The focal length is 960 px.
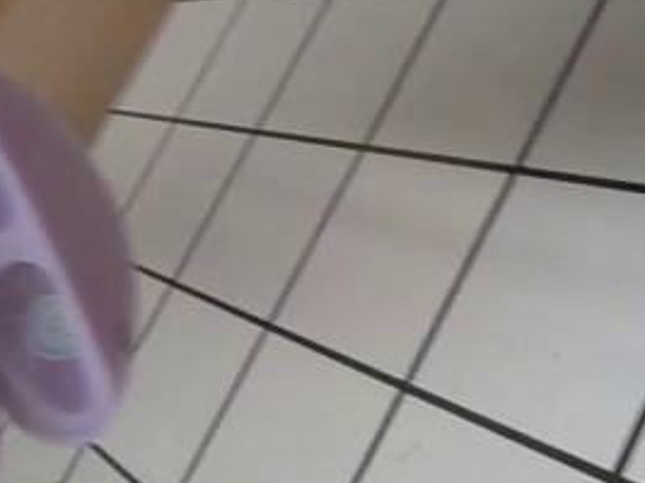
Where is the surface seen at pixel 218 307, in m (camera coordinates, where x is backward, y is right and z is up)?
(-0.500, -0.055, -0.035)

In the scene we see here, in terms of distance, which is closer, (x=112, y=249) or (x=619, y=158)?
(x=112, y=249)

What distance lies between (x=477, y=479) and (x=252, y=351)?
154 millimetres

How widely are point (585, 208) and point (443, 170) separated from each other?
0.267ft

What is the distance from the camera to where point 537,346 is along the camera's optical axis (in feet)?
1.148

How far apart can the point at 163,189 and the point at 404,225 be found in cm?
22.2

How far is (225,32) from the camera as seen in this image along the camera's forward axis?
2.125 feet

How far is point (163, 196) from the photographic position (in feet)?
1.960

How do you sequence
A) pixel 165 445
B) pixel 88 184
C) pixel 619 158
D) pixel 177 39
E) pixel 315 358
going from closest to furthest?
1. pixel 88 184
2. pixel 619 158
3. pixel 315 358
4. pixel 165 445
5. pixel 177 39

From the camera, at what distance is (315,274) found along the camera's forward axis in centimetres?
45.8

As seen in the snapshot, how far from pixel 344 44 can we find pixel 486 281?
0.208 m

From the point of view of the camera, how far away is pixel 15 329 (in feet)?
0.337

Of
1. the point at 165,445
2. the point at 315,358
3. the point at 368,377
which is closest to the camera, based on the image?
the point at 368,377

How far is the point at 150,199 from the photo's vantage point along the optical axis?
23.96 inches

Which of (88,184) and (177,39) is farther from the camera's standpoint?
(177,39)

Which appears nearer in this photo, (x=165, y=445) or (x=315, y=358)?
(x=315, y=358)

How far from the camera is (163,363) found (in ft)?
1.671

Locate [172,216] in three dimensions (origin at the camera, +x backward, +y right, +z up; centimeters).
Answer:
(-57.8, -9.2, 1.5)

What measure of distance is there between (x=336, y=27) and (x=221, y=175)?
4.25 inches

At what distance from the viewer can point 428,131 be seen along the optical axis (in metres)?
0.450

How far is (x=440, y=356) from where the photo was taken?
379mm

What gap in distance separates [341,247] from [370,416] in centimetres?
9.4

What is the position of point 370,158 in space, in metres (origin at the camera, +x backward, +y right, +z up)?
(-0.471, 0.023, 0.041)
